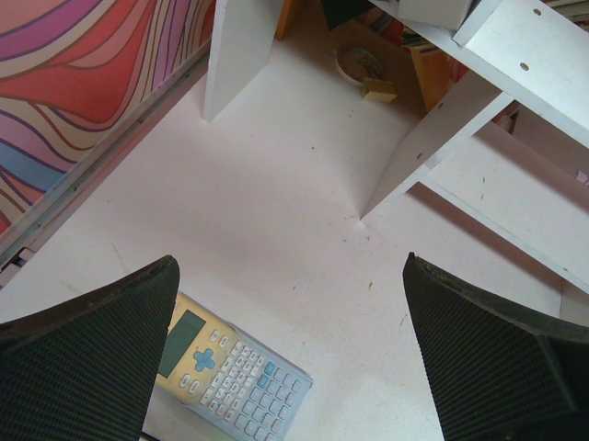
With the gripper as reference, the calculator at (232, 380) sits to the left.
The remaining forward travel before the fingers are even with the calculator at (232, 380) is 0.02 metres.
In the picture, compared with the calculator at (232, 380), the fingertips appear higher.
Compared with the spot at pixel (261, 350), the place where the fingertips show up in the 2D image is higher.
